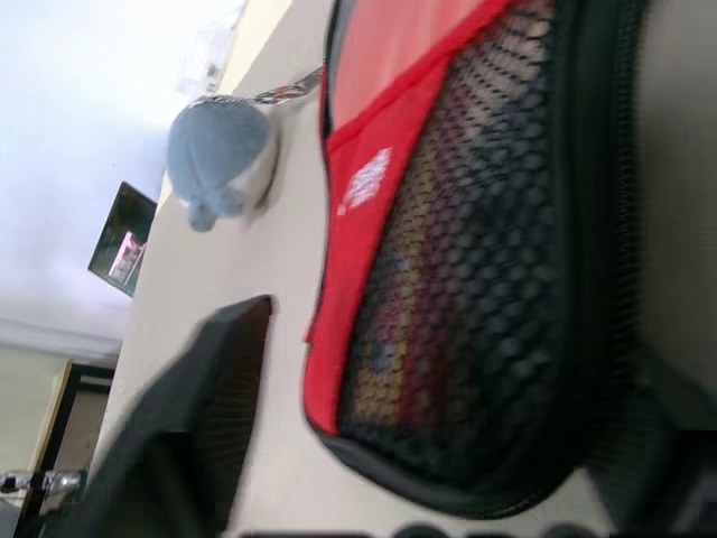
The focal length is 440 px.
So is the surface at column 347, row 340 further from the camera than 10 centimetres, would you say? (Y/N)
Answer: Y
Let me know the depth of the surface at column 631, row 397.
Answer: 7.3 centimetres
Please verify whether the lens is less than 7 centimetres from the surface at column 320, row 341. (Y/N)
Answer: N
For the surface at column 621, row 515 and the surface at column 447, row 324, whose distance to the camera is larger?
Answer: The surface at column 447, row 324
